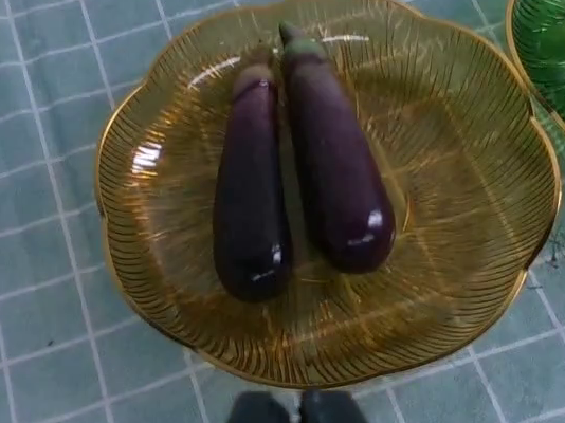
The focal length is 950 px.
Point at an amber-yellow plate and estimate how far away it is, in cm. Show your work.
Pixel: (458, 256)
Edges: (103, 237), (549, 141)
Size in pixels = sqrt((549 - 103)^2 + (237 - 141)^2) = 456 px
Actual size: about 24.6 cm
Depth = focal length * actual size / size in pixels = 950 * 24.6 / 456 = 51.2 cm
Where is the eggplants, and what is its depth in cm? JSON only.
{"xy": [335, 161], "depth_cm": 50.4}
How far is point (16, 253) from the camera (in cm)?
54.7
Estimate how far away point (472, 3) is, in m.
0.612
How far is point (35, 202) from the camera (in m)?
0.564
